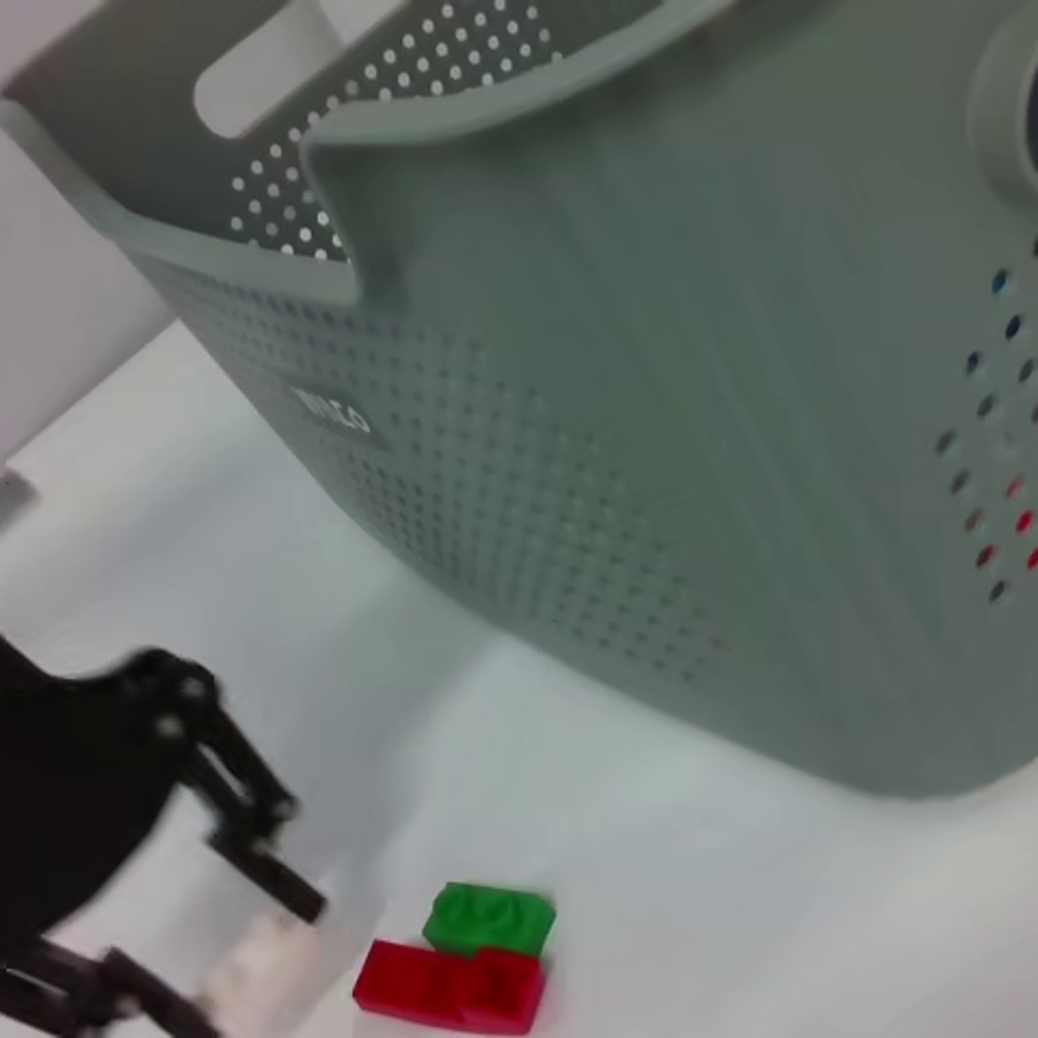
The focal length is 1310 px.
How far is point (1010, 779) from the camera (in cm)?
30.3
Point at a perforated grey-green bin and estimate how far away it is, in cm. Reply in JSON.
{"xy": [712, 340], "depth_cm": 21.0}
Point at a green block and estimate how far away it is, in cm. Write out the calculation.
Pixel: (470, 917)
Opposite edges: (485, 945), (493, 890)
Size in the image = √((493 - 485)² + (945 - 890)²) = 56 px
Physical size ≈ 1.4 cm
Distance = focal length · physical size / size in the image = 1310 · 1.4 / 56 = 32.7 cm
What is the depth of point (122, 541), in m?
0.60
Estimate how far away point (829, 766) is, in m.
0.31
